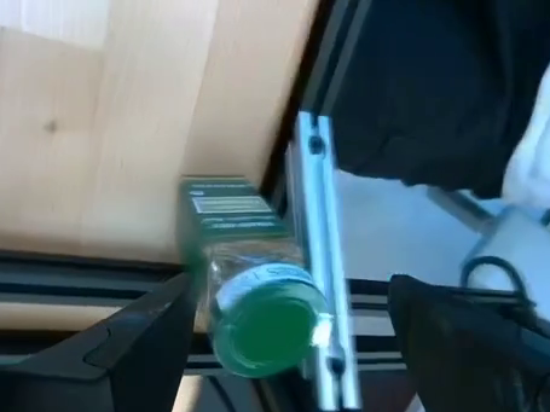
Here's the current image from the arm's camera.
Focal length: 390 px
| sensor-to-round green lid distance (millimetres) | 153 |
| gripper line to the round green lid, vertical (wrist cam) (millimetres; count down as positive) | 36 |
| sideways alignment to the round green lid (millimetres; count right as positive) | -3 |
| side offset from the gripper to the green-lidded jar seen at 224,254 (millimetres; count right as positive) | -19 |
